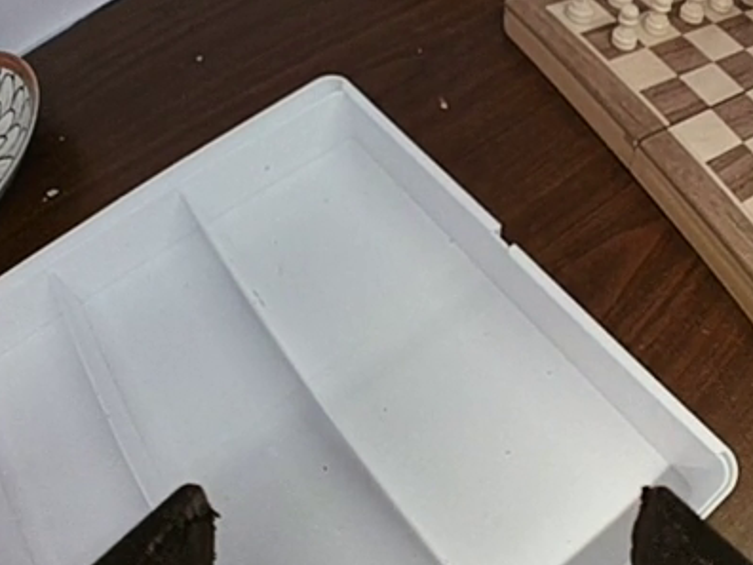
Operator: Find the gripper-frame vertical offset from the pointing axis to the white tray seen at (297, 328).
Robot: It's 91 mm down.
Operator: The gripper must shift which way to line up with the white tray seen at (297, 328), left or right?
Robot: Going by the photo, left.
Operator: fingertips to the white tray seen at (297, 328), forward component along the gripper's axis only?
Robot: 177 mm in the pointing direction.
